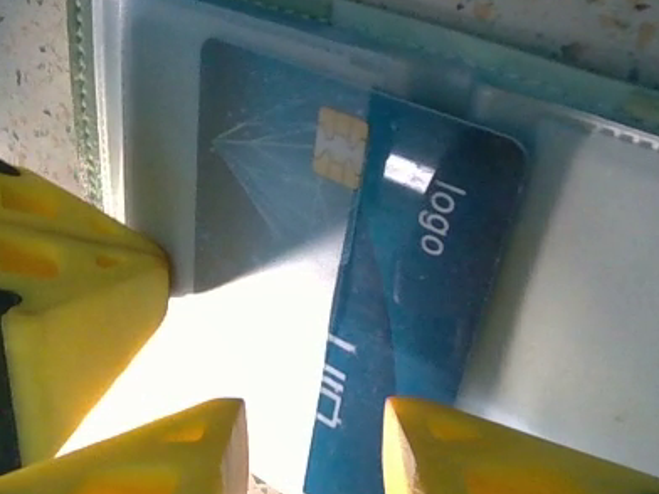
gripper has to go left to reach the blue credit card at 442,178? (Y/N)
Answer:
N
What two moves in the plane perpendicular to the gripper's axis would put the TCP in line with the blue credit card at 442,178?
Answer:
right 17 mm; up 33 mm
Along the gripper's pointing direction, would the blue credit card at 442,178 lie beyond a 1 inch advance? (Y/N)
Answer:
N
